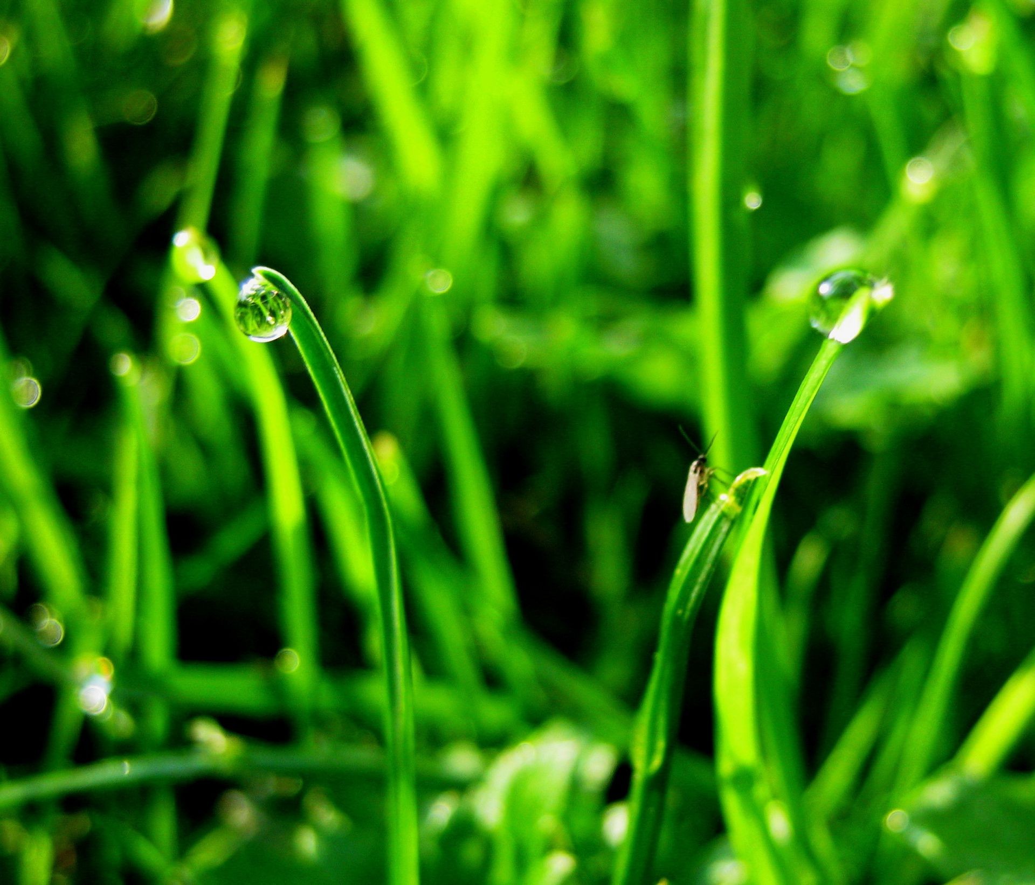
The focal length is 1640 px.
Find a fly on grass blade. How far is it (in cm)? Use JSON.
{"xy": [696, 481], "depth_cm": 6.8}
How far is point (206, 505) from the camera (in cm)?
10.7
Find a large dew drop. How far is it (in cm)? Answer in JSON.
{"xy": [847, 303], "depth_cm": 6.8}
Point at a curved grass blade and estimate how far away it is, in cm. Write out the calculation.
Pixel: (274, 481)
Edge pixels: (192, 229), (308, 729)
Span in pixels = sqrt((308 - 192)**2 + (729 - 229)**2) = 513 px
Real span ~ 2.7 cm
Depth = focal length * real span / span in pixels = 1640 * 2.7 / 513 = 8.6 cm
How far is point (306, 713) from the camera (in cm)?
8.9
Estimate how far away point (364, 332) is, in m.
0.113
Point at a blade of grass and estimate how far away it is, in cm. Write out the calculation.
Pixel: (152, 602)
Edge pixels: (131, 366), (168, 854)
Span in pixels = sqrt((168 - 131)**2 + (854 - 366)**2) = 489 px
Real span ~ 2.6 cm
Depth = focal length * real span / span in pixels = 1640 * 2.6 / 489 = 8.7 cm
